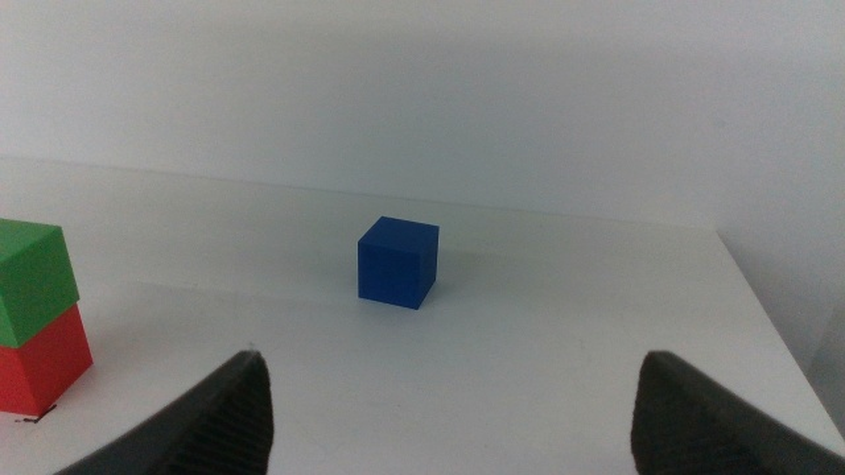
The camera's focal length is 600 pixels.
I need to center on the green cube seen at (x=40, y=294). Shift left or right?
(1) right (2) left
(2)
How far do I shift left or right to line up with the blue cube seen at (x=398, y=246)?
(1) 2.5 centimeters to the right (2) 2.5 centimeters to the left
(2)
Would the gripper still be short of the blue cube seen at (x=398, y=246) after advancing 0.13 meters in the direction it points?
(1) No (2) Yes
(2)
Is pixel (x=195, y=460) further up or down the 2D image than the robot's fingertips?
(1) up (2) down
(2)
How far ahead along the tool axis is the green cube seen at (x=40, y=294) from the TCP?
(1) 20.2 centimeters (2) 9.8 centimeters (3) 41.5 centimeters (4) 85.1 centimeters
(1)
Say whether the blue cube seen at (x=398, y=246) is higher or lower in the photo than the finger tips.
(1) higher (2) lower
(1)
